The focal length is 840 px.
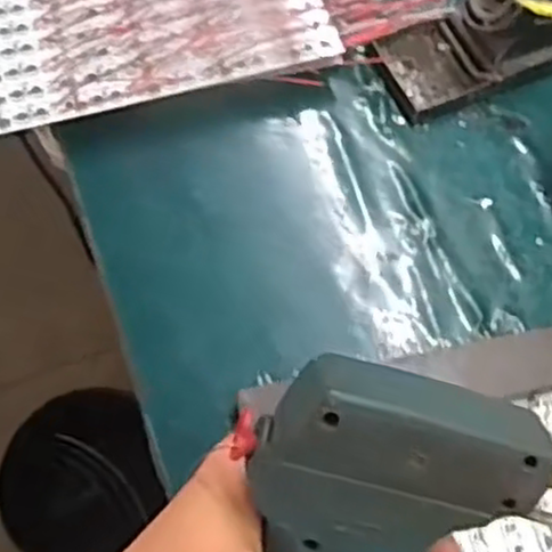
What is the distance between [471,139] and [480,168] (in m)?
0.022

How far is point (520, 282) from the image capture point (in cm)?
50.9

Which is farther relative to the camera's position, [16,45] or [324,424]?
[16,45]

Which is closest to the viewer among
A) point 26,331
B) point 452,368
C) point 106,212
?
point 452,368

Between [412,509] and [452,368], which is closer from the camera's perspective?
[412,509]

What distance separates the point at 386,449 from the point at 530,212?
321mm

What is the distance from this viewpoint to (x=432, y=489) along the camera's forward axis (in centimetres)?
25.7

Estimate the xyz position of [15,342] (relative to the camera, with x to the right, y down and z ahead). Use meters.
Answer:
(-0.374, 0.094, 1.251)

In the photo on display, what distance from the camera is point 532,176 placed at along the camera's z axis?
0.537 metres

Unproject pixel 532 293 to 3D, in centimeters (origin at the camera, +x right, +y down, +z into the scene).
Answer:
(15.7, 1.1, 50.6)

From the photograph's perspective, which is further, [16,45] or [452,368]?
[16,45]

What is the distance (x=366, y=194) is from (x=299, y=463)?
312mm

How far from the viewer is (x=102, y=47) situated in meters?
0.536

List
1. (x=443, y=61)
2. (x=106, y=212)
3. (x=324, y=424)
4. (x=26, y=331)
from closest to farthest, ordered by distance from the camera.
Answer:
(x=324, y=424) → (x=106, y=212) → (x=443, y=61) → (x=26, y=331)

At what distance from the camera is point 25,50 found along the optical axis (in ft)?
1.763

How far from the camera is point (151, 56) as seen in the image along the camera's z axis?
53.5 centimetres

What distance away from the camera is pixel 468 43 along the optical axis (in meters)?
0.570

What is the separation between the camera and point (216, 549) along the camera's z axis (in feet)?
0.875

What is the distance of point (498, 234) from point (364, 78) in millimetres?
143

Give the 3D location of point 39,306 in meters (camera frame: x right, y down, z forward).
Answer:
(-0.343, 0.042, 1.257)

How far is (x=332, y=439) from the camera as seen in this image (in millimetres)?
247

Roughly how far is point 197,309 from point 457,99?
22.3 centimetres

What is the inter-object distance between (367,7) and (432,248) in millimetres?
174
